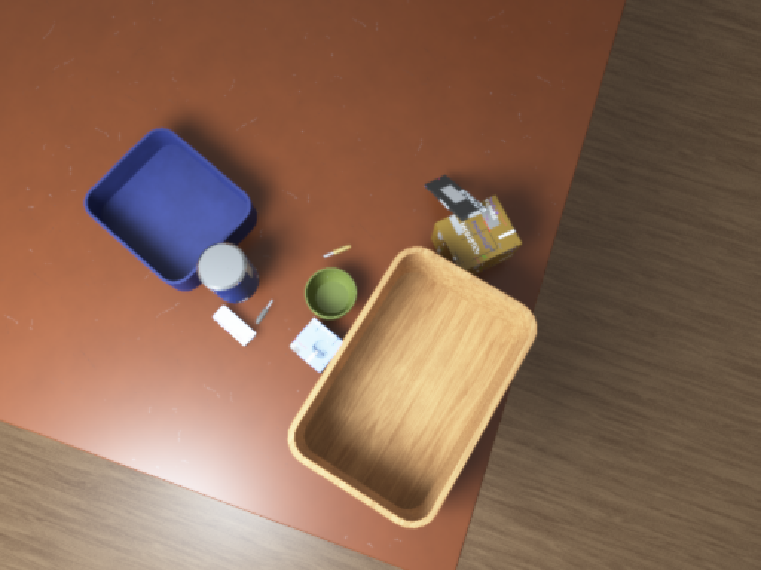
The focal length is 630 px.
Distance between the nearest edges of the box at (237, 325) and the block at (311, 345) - 2.4 in
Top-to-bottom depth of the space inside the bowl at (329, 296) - 1.4 in
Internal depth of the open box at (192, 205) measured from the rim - 2.2 in
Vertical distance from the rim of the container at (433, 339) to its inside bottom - 4.8 in
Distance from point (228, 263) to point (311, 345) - 7.1 in
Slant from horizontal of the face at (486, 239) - 0 degrees
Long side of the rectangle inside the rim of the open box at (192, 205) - 8.4 in
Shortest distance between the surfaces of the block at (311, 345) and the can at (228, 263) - 4.2 in
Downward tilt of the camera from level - 78 degrees
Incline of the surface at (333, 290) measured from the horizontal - 2 degrees
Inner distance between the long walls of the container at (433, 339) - 8.4 in
